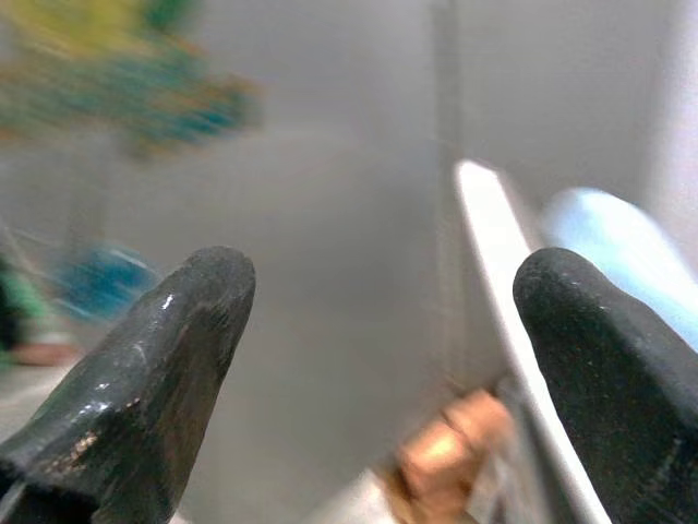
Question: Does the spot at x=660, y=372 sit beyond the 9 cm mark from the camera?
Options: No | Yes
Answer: No

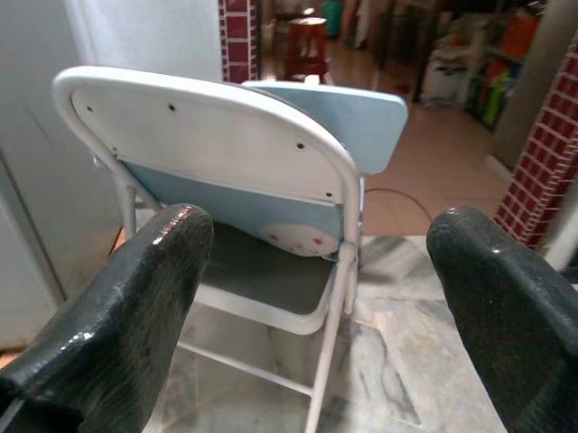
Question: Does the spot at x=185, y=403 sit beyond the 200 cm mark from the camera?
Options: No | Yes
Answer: No

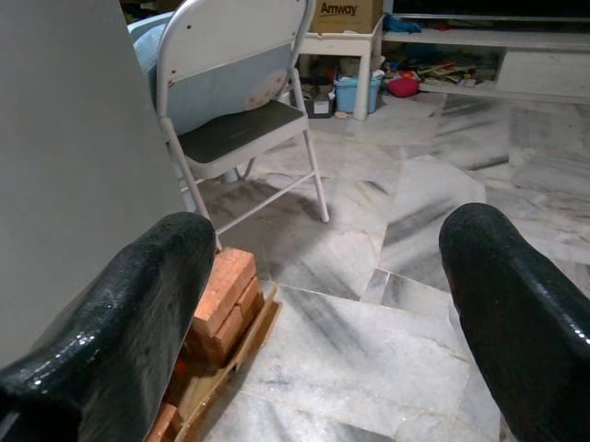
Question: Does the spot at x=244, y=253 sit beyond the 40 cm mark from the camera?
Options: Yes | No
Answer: Yes

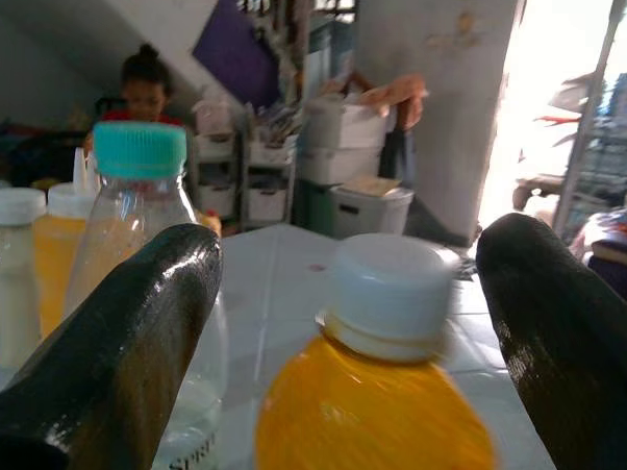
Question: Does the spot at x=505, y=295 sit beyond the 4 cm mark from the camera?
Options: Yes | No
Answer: Yes

